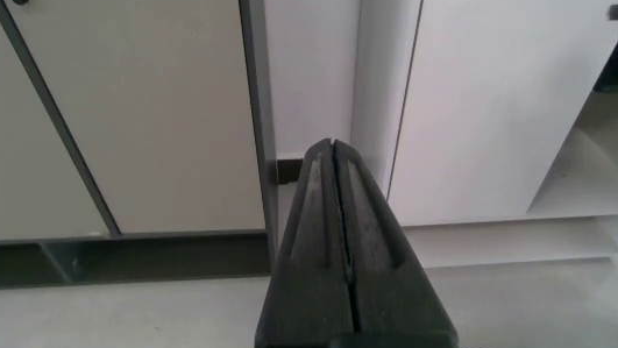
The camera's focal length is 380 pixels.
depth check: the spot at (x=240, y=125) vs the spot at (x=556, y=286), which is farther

The spot at (x=556, y=286), I'd say.

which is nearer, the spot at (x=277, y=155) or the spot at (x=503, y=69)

Should be the spot at (x=503, y=69).

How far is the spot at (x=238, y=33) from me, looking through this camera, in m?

0.287 metres.

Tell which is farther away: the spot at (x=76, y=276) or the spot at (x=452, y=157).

Probably the spot at (x=76, y=276).

